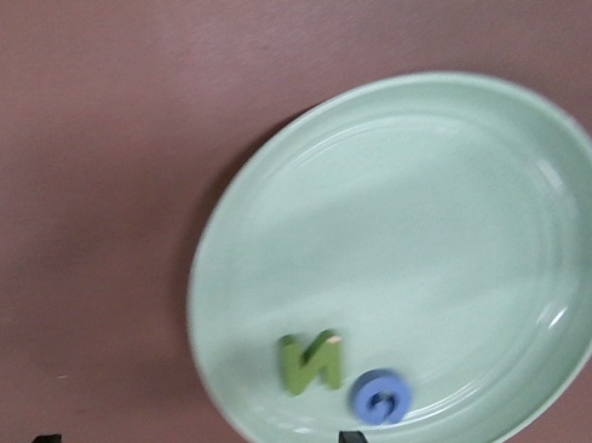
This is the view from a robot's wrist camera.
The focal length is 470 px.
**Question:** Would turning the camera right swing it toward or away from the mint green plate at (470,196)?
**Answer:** Toward

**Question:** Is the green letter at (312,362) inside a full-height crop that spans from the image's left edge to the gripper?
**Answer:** No

